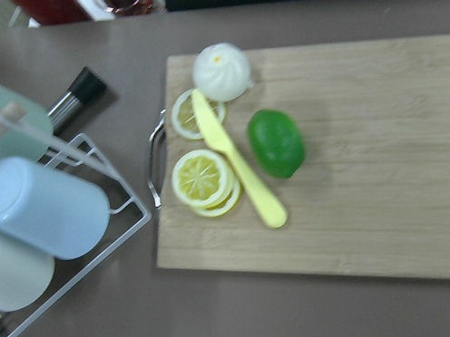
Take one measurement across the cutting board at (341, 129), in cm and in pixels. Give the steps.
Actual size ≈ 23.4 cm
Opposite edges: (336, 274), (344, 44)
Apparent size = sqrt((344 - 336)^2 + (274 - 44)^2) = 230 px
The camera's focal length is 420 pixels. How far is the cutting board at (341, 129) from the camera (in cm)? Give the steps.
Depth = focal length * actual size / apparent size = 420 * 23.4 / 230 = 42.7 cm
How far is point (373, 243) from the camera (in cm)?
39.0
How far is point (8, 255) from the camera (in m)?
0.34
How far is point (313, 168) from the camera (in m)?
0.41
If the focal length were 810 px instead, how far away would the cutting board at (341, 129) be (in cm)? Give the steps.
Depth = focal length * actual size / apparent size = 810 * 23.4 / 230 = 82.4 cm
